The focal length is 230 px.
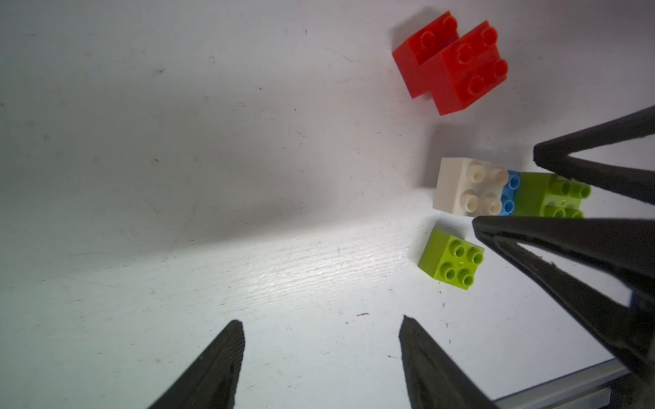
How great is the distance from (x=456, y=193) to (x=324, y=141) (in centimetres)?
9.2

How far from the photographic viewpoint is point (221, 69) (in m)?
0.13

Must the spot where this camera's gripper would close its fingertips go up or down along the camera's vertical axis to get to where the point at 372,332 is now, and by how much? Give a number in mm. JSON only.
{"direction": "down", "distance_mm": 46}

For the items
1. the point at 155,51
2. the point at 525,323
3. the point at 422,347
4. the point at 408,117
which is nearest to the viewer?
the point at 422,347

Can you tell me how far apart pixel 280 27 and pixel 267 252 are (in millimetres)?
131

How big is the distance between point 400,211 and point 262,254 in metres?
0.10

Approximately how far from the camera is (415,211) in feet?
0.56

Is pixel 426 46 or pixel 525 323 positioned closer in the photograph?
pixel 426 46

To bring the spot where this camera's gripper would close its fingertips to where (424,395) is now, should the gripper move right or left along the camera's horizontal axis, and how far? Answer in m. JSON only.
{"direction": "right", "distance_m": 0.034}

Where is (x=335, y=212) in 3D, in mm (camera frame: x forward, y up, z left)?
(159, -7, -8)

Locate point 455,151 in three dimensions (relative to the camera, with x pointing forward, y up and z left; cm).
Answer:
(16.9, 3.5, -9.7)

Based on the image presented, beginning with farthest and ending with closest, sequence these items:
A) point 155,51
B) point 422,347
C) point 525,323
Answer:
1. point 525,323
2. point 155,51
3. point 422,347

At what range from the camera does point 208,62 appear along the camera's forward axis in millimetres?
132

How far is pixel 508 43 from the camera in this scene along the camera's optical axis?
0.16 m

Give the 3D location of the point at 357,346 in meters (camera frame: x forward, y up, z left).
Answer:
(0.180, -0.107, -0.026)

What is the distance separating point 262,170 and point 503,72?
145 mm

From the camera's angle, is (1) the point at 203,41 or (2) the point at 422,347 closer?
(2) the point at 422,347

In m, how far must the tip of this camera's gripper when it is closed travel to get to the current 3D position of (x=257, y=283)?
0.08

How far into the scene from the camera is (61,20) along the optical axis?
118 mm

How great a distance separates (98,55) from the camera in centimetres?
12.3

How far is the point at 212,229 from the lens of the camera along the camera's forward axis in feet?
0.48

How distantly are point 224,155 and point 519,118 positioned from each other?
21.5cm

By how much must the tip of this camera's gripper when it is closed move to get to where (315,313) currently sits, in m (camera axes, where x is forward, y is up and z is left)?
(0.074, -0.027, 0.007)

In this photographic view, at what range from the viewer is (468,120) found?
0.546ft

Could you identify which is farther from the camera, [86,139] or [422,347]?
[86,139]

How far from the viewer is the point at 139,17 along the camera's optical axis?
0.12 meters

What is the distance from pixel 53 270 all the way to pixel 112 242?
36 millimetres
